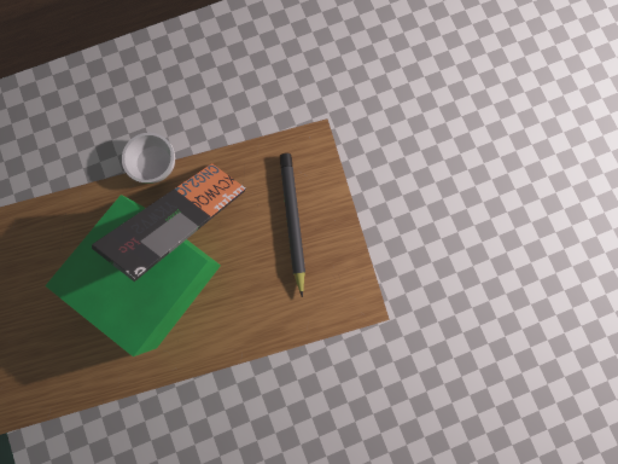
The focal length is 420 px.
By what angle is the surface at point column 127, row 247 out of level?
37°.
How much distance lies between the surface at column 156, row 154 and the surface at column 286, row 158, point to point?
0.138 metres.
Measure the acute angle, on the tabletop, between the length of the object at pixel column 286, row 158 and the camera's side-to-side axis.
83°.
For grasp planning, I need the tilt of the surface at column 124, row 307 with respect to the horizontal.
0°.
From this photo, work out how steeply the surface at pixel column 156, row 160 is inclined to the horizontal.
0°.
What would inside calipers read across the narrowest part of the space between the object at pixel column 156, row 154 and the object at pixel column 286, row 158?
0.106 metres.
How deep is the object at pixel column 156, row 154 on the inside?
0.016 metres.
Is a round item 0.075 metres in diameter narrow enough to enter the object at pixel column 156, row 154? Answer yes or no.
No.
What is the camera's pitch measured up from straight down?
9°.
